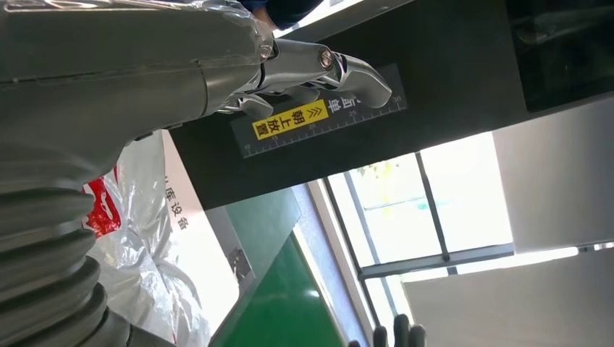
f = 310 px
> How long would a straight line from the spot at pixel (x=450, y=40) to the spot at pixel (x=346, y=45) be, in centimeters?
10.4 cm
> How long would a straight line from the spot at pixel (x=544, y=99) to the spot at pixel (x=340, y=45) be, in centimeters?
20.7 cm
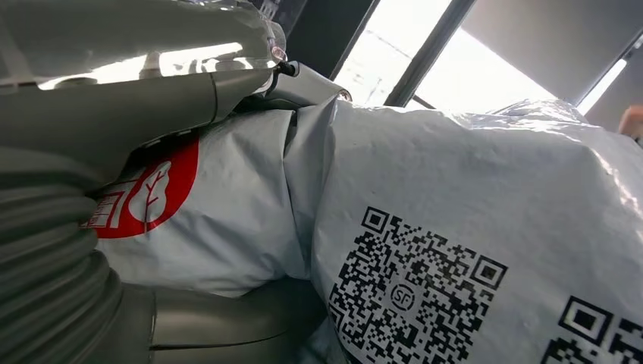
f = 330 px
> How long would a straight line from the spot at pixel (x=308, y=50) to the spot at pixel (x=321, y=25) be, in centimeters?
2.5 cm
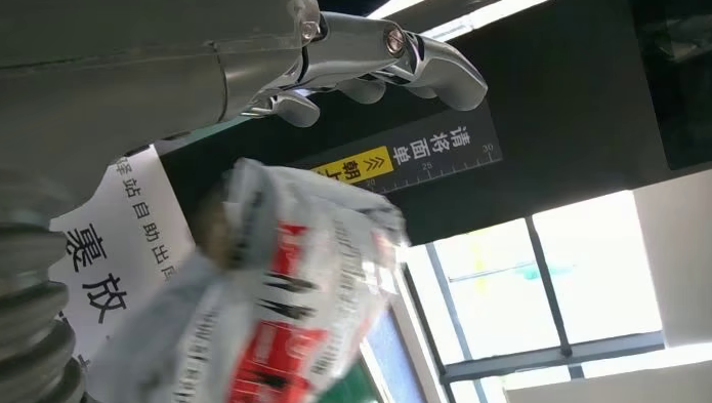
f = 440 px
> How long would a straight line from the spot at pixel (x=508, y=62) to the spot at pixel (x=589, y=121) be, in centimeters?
7.3 cm
